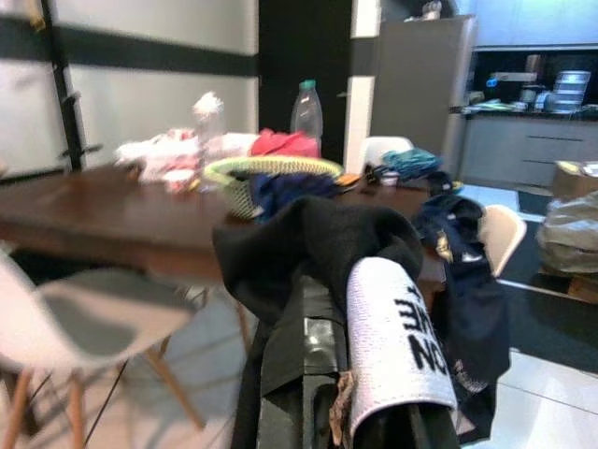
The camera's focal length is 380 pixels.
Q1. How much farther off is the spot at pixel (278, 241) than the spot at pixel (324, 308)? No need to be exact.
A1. Estimated 42 millimetres.

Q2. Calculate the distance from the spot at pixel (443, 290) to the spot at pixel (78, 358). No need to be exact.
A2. Somewhere around 637 millimetres.

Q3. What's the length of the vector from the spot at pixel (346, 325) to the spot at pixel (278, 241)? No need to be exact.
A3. My estimate is 49 millimetres.

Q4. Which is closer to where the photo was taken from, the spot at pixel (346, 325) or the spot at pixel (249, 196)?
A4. That's the spot at pixel (346, 325).

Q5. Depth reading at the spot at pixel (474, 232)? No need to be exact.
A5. The camera is 760 millimetres from the spot at pixel (474, 232).

